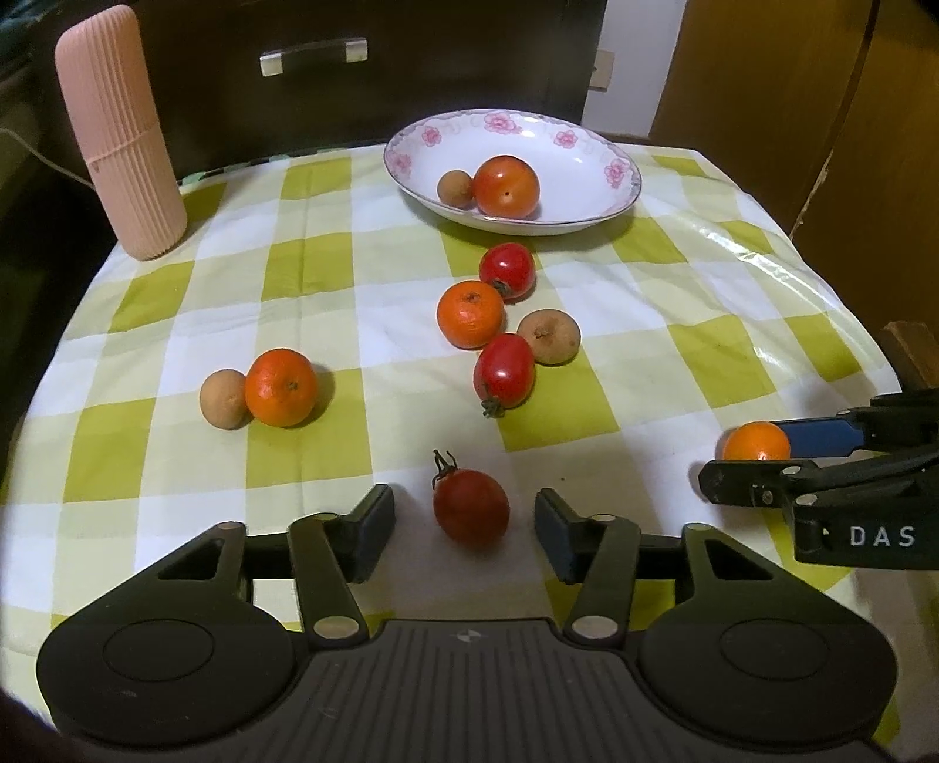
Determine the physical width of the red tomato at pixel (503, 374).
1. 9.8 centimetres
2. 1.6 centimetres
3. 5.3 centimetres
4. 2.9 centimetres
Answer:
4
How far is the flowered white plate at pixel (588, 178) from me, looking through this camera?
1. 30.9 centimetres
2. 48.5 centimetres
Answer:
1
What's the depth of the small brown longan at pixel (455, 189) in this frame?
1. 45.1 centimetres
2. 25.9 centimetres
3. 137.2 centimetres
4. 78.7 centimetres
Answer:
2
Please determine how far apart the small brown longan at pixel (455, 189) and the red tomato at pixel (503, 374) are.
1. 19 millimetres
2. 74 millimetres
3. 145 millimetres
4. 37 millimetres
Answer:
3
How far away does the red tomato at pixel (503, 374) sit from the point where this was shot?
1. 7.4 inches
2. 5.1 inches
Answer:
1
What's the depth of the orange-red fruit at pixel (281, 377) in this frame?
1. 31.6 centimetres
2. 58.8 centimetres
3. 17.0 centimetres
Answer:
3
